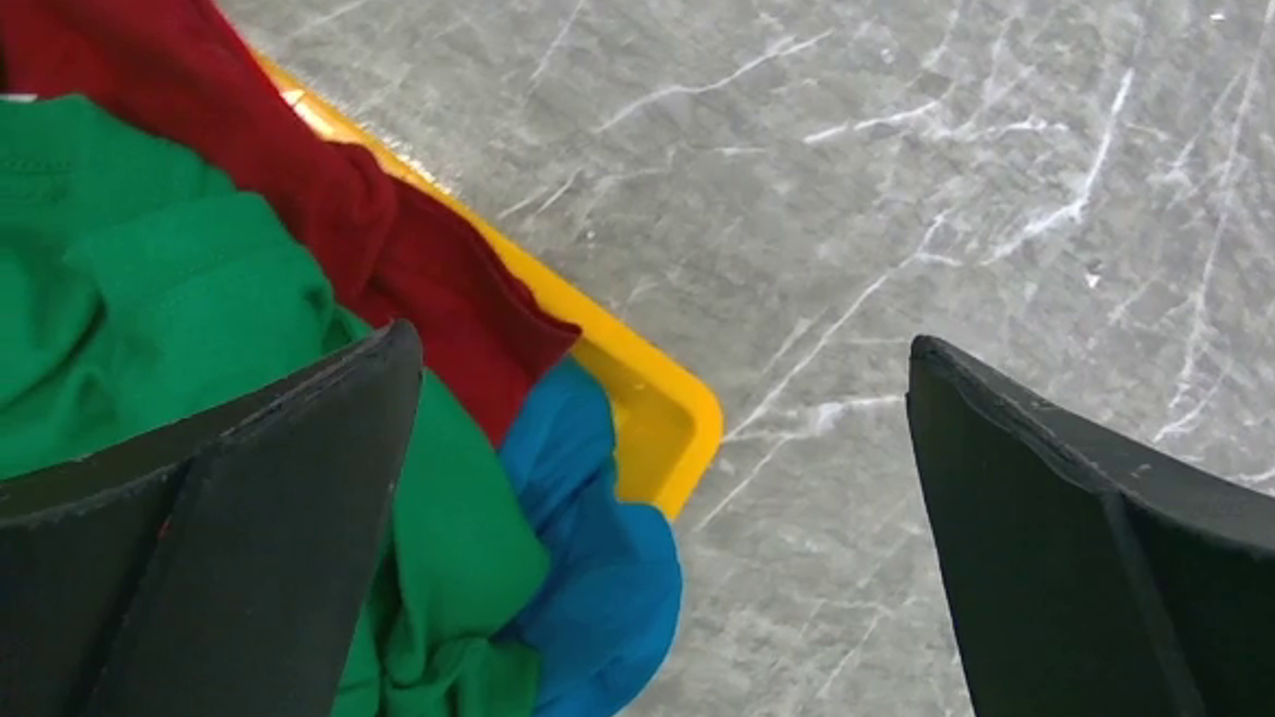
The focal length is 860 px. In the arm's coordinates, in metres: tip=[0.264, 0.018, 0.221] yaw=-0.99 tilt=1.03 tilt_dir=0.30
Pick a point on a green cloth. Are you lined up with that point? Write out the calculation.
Green cloth: at (162, 297)
Where the gripper would land if it went straight down: (488, 334)
Gap right in the picture ≈ -0.088 m
Gap up in the picture ≈ 0.009 m
Picture right, in the arm's axes = (cos(yaw), sin(yaw)) = (cos(-0.99), sin(-0.99)) = (0.549, -0.836)
Picture up, in the arm's axes = (-sin(yaw), cos(yaw)) = (0.836, 0.549)
Move = gap right × picture right + gap up × picture up = -0.088 × (0.549, -0.836) + 0.009 × (0.836, 0.549) = (-0.041, 0.079) m
Goal = tip + move = (0.264, 0.018) + (-0.041, 0.079) = (0.223, 0.097) m
Length of the move = √((-0.041)² + 0.079²) = 0.089 m
Lined up (within 0.02 m)? 0.089 ≥ 0.02, so no
